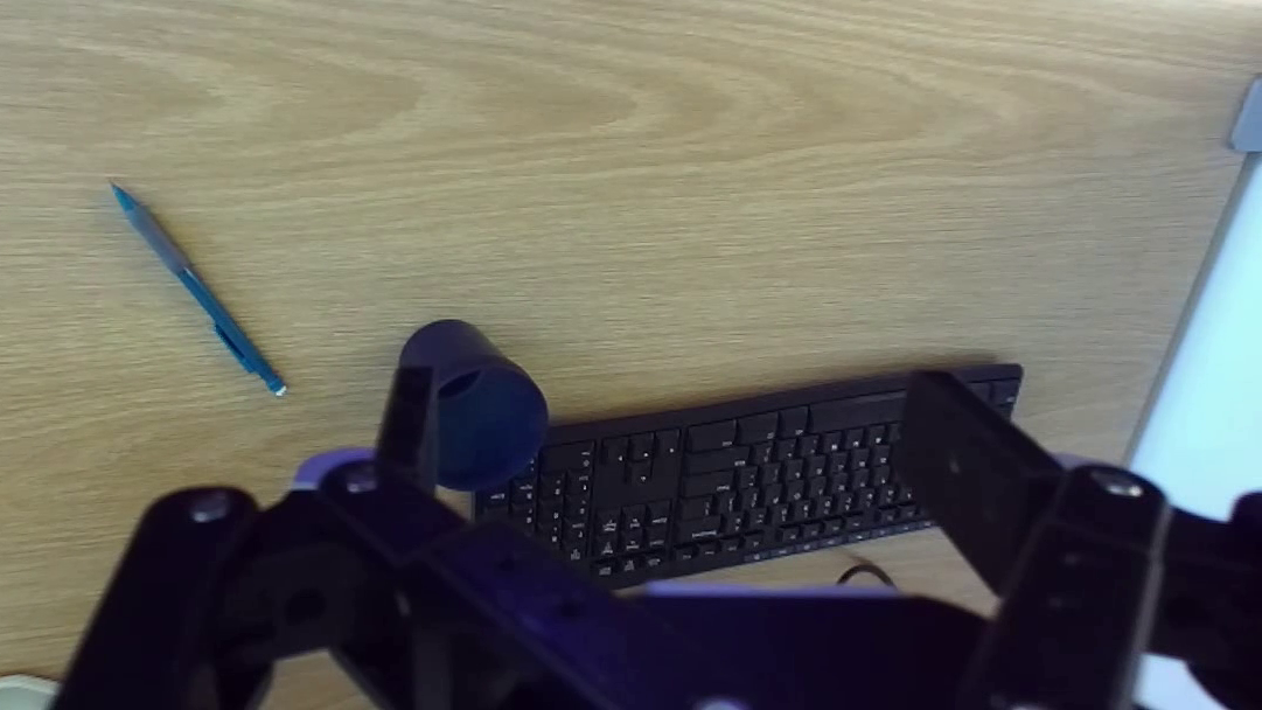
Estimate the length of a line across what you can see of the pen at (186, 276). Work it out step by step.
True size ≈ 14.4 cm
Endpoints: (113, 182), (280, 396)
Apparent size = √((280 − 113)² + (396 − 182)²) = 271 px
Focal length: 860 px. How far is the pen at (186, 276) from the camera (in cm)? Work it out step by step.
Depth = focal length × true size / apparent size = 860 × 14.4 / 271 = 45.7 cm
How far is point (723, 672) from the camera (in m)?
0.073
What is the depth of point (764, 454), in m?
0.588
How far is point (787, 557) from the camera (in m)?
0.645
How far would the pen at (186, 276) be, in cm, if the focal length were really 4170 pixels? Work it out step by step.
Depth = focal length × true size / apparent size = 4170 × 14.4 / 271 = 221.6 cm
